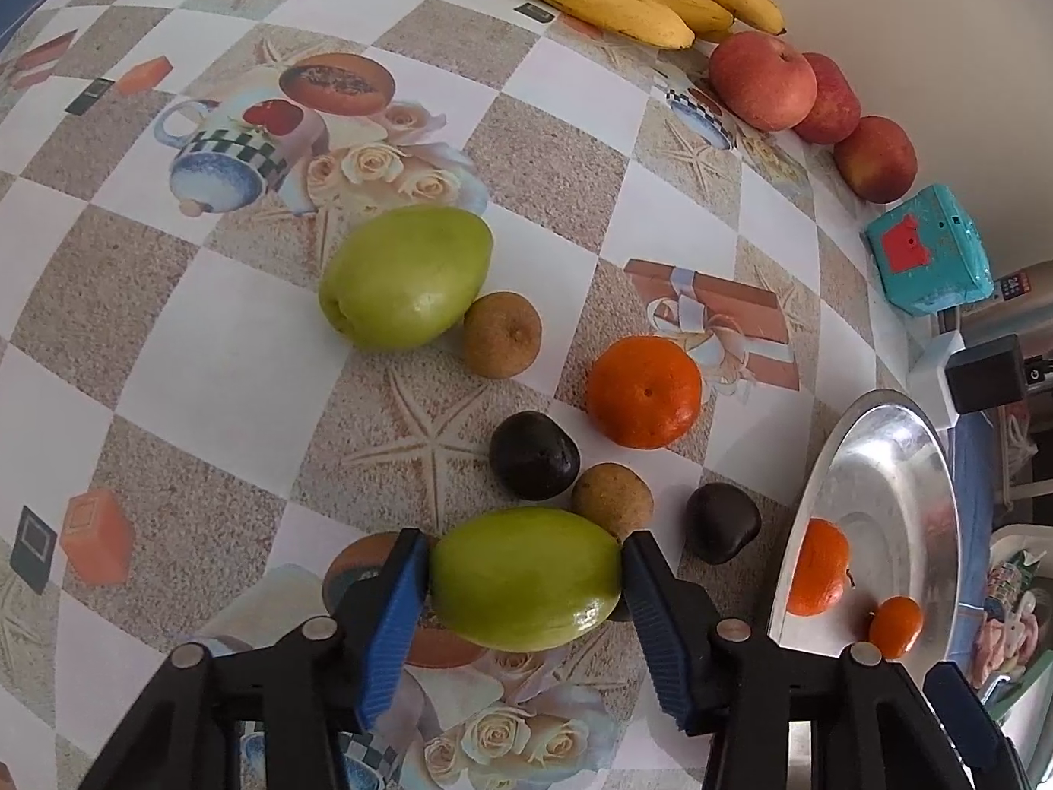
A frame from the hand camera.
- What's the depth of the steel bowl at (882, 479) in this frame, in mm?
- 216 mm
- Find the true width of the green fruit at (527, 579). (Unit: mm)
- 47 mm
